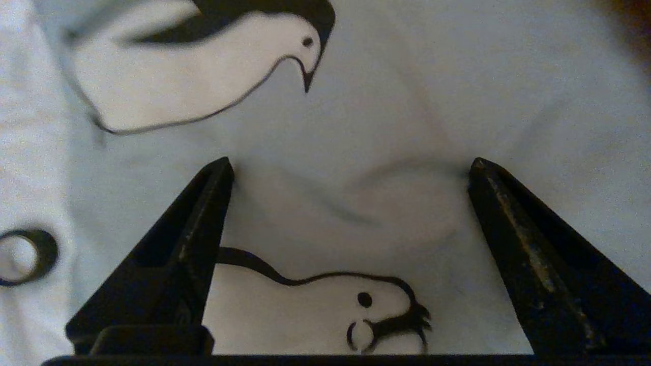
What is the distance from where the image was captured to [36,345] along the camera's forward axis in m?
0.307

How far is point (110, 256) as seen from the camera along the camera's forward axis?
0.328 meters

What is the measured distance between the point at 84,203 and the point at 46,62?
0.187 meters

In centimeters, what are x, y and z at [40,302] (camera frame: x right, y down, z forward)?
(-27.9, 11.6, 31.8)

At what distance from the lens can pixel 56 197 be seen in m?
0.343

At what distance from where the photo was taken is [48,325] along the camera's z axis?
0.312 meters

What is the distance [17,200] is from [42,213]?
0.033 meters

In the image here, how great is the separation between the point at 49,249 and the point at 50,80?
0.659 feet

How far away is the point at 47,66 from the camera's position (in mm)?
386

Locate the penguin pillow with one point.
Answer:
(386, 117)

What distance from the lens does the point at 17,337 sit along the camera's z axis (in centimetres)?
30.9

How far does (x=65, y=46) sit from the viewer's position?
153mm

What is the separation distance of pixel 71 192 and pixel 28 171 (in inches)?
2.20

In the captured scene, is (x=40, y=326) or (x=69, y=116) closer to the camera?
(x=40, y=326)

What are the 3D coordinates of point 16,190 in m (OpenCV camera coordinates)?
(-0.327, 0.008, 0.344)

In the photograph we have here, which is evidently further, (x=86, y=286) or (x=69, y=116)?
(x=69, y=116)

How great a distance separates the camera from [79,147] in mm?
360

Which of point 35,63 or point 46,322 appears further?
point 35,63
